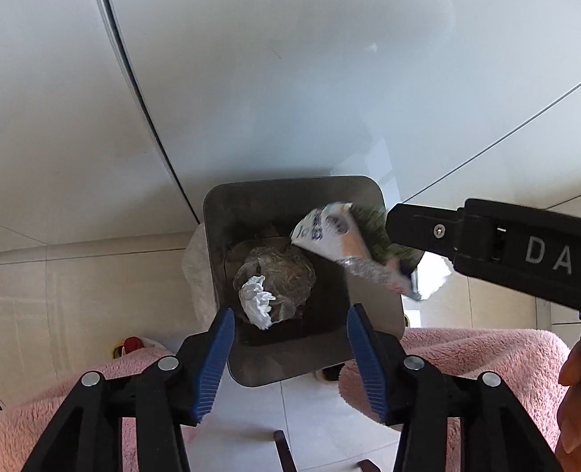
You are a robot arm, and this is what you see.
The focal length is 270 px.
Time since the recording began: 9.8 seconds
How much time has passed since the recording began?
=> 9.8 seconds have passed since the recording began.
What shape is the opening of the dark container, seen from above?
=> Rectangular with rounded corners
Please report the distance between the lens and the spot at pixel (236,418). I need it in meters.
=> ~0.503 m.
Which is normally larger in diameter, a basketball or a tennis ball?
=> A basketball
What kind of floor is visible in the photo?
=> Light tiled floor
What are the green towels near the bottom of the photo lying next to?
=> The fuzzy, towel-like fabric near the bottom is pink, not green.
